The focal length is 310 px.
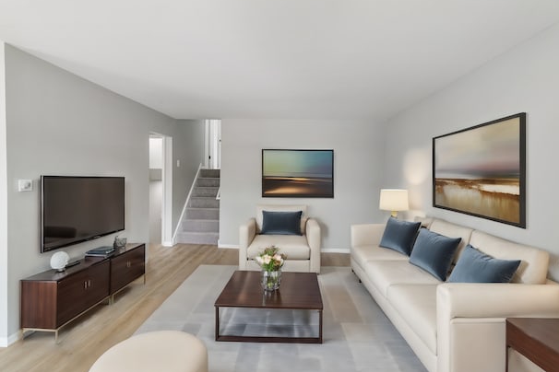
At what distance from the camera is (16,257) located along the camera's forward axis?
2.55 metres

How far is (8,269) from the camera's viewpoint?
8.15ft

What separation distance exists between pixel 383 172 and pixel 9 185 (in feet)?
17.1

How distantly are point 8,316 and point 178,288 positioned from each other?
1584mm

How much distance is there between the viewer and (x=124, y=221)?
13.2ft

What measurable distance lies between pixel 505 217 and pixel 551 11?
1.52 m

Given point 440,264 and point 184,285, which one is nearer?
point 440,264

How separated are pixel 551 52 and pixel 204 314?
356 centimetres

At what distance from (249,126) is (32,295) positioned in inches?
157

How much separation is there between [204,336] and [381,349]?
1.46 m

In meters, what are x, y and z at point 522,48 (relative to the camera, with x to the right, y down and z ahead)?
(1.89, -1.07, 2.38)

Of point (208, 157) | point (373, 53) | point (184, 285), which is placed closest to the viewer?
point (373, 53)

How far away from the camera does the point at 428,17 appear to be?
6.58 ft

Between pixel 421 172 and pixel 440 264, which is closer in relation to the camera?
pixel 440 264

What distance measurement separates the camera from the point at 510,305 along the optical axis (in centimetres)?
180

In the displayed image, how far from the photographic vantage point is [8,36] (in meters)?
2.33

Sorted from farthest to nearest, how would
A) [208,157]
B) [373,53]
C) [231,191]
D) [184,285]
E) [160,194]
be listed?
[208,157]
[160,194]
[231,191]
[184,285]
[373,53]

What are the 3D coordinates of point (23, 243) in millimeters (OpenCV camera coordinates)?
(-2162, 486, 2613)

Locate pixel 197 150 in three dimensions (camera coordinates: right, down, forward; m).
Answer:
(-1.98, -0.86, 7.45)

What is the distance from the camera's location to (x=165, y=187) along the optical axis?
5885mm

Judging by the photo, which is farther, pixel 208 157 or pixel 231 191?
pixel 208 157

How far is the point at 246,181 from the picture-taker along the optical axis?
569 centimetres

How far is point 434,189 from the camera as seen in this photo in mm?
3853
